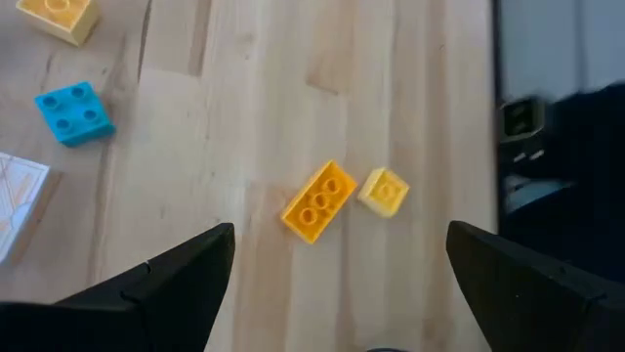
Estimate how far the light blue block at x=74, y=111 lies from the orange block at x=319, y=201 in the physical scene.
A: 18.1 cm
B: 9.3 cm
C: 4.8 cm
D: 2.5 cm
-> A
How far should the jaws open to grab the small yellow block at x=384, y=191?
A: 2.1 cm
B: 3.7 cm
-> B
